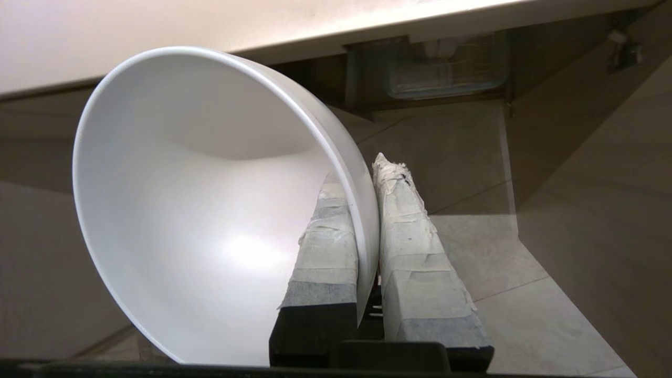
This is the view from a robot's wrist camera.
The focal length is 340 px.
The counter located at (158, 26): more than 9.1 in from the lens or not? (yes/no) yes
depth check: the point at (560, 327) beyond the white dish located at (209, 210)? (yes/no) yes
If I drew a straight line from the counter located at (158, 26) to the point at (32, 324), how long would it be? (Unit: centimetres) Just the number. 105.4
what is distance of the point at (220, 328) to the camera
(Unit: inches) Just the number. 6.0
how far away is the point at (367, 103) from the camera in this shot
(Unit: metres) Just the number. 1.025
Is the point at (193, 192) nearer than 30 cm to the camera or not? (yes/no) yes
